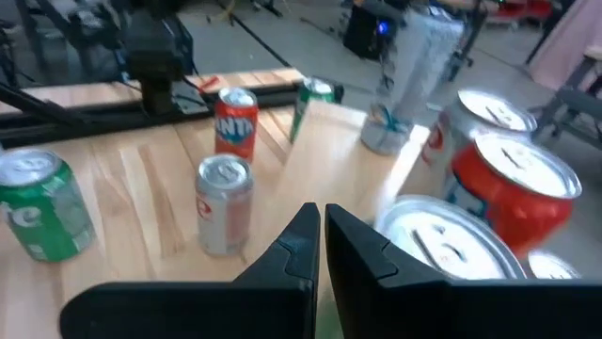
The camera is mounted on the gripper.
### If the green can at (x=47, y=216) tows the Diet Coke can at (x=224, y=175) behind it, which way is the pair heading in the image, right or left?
left

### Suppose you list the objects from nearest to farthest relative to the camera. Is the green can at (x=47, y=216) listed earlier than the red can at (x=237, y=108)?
yes

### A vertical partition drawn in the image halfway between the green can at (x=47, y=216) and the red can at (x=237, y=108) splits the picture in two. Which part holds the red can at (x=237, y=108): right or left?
right

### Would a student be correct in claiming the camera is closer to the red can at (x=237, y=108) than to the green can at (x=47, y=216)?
no

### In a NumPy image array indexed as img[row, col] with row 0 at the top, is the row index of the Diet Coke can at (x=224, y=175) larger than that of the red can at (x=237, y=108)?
yes

